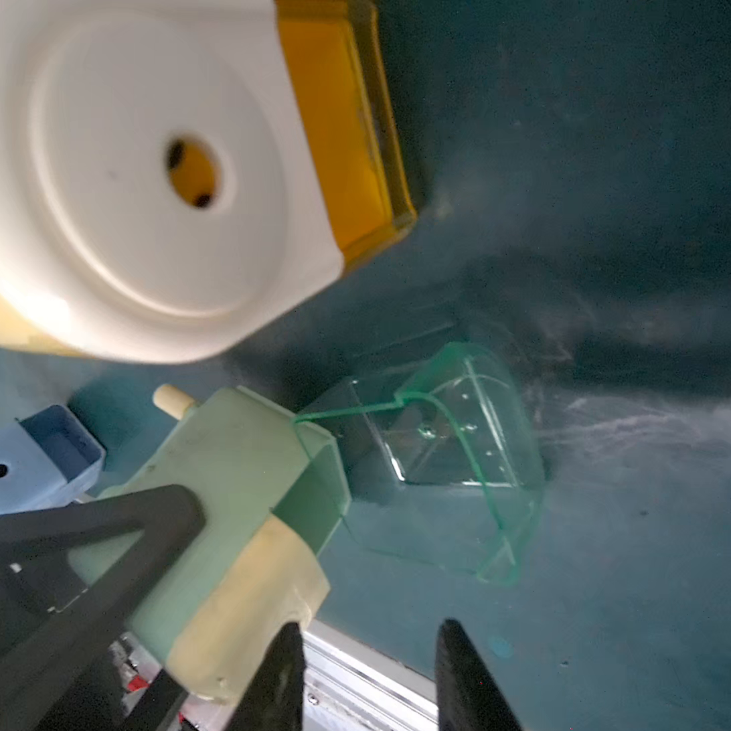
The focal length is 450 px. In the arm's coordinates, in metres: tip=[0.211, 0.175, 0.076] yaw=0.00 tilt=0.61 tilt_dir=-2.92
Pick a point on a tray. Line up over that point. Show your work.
Tray: at (458, 472)
Where the gripper would land: (483, 459)
Offset right in the picture ~ -0.007 m
Offset up in the picture ~ -0.009 m
Picture right, in the arm's axes = (cos(yaw), sin(yaw)) = (cos(0.00), sin(0.00)) = (1.000, 0.000)
Picture up, in the arm's axes = (-sin(yaw), cos(yaw)) = (0.000, 1.000)
Move = offset right * picture right + offset up * picture up = -0.007 * (1.000, 0.000) + (-0.009) * (0.000, 1.000) = (-0.007, -0.009) m
Goal = tip + move = (0.211, 0.175) + (-0.007, -0.009) = (0.204, 0.166) m
Distance to move = sqrt((-0.007)**2 + (-0.009)**2) = 0.011 m
Lined up to begin with (within 0.02 m)? 0.011 < 0.02, so yes
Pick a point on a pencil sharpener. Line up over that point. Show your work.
Pencil sharpener: at (233, 458)
Where the gripper would land: (483, 459)
Offset right in the picture ~ -0.070 m
Offset up in the picture ~ -0.006 m
Picture right, in the arm's axes = (cos(yaw), sin(yaw)) = (cos(0.00), sin(0.00)) = (1.000, 0.000)
Picture up, in the arm's axes = (-sin(yaw), cos(yaw)) = (0.000, 1.000)
Move = offset right * picture right + offset up * picture up = -0.070 * (1.000, 0.000) + (-0.006) * (0.000, 1.000) = (-0.070, -0.006) m
Goal = tip + move = (0.211, 0.175) + (-0.070, -0.006) = (0.141, 0.169) m
Distance to move = sqrt((-0.070)**2 + (-0.006)**2) = 0.070 m
Lined up to begin with (within 0.02 m)? 0.070 >= 0.02, so no
